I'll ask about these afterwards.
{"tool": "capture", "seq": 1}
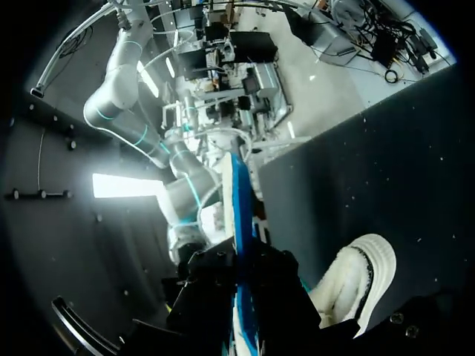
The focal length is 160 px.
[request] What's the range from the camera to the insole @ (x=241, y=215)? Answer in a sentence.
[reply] The depth is 0.09 m.
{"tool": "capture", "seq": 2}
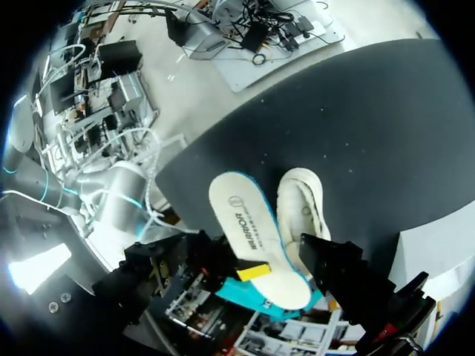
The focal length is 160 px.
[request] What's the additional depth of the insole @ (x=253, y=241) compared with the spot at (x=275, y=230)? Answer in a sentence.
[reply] The gap is 0.02 m.
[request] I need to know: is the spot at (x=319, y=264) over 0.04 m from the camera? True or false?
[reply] true
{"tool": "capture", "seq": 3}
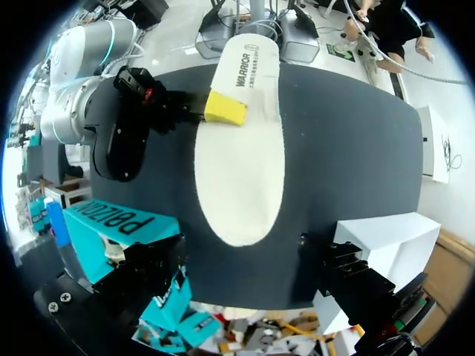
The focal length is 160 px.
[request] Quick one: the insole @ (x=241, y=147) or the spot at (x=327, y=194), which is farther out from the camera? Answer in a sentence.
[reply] That's the spot at (x=327, y=194).
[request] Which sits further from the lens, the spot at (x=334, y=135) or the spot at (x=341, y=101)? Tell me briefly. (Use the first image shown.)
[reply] The spot at (x=341, y=101), by depth.
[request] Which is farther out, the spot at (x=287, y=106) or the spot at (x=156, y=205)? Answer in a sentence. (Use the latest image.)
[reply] The spot at (x=156, y=205) is farther.
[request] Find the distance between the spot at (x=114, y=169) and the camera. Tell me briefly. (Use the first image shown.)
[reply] Depth: 2.44 m.
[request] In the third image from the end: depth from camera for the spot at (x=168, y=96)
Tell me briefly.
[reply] Roughly 4.66 m from the viewpoint.
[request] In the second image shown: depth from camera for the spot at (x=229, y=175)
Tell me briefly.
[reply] Approximately 0.14 m.
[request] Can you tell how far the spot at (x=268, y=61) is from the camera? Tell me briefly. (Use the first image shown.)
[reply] Looks like 1.57 m.
